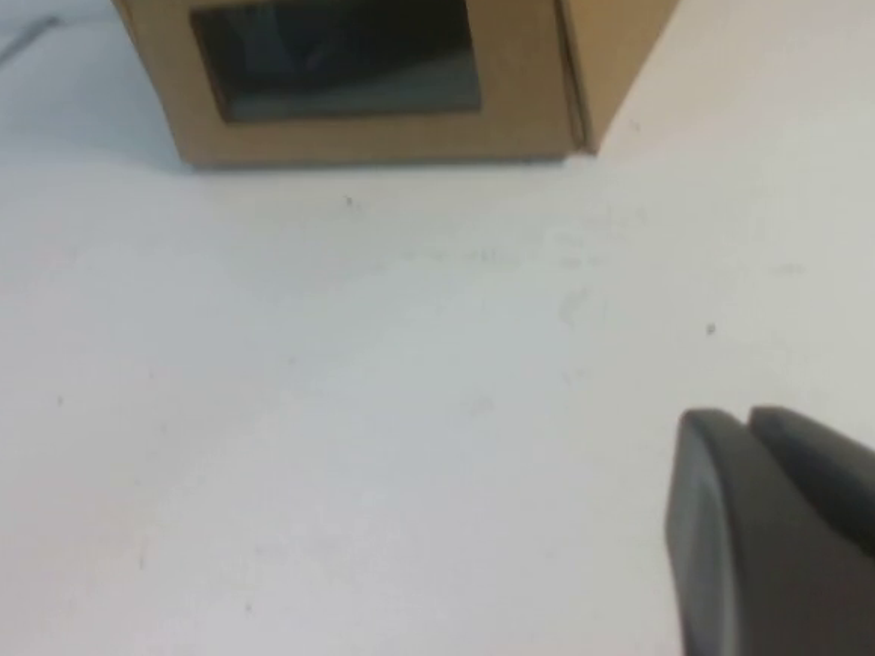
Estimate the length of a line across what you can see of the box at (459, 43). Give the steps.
True size ≈ 32.6 cm
Opposite edges: (139, 51), (655, 39)
Apparent size = sqrt((655 - 139)^2 + (51 - 39)^2) = 516 px
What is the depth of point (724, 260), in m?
0.397
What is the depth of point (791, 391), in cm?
32.7
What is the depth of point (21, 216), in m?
0.649
